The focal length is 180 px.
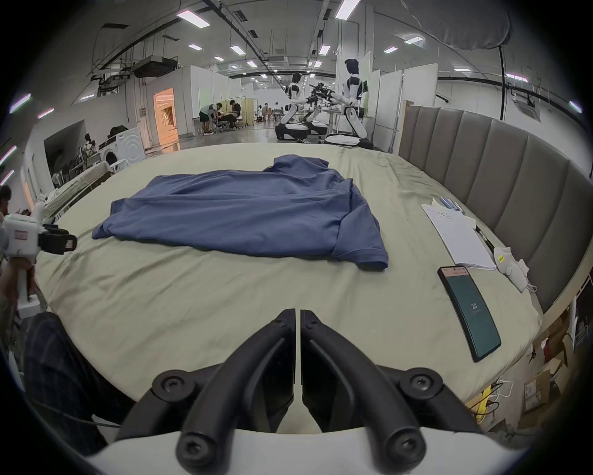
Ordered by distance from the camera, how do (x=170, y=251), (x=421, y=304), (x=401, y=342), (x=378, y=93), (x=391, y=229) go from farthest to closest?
1. (x=378, y=93)
2. (x=391, y=229)
3. (x=170, y=251)
4. (x=421, y=304)
5. (x=401, y=342)

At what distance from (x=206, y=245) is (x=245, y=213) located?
88 mm

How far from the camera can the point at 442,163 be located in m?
0.538

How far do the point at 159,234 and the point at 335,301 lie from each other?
0.317 meters

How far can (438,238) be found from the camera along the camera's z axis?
29.0 cm

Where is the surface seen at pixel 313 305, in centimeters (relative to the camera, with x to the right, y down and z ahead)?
(1.9, 7.7, 19.1)

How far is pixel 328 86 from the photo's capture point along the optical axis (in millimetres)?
1788

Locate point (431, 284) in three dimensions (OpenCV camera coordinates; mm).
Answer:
(202, 70, 207)

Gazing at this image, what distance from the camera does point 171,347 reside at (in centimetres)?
13.6

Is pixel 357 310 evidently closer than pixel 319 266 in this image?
Yes

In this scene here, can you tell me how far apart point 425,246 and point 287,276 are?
0.258m

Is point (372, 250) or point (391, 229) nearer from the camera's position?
point (372, 250)

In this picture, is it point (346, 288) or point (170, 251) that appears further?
point (170, 251)

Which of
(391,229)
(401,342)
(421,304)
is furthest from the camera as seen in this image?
(391,229)

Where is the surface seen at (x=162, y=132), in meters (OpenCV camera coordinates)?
(-5.783, -4.535, 5.217)

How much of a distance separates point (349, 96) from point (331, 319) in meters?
2.597

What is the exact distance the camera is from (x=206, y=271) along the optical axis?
21.9cm

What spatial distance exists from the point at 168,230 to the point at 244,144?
0.862m

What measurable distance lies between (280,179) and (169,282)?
1.137ft

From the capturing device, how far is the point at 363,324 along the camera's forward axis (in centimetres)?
17.2

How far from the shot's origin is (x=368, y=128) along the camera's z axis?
11.934 ft

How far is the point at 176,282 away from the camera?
201mm

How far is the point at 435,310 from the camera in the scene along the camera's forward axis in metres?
0.174
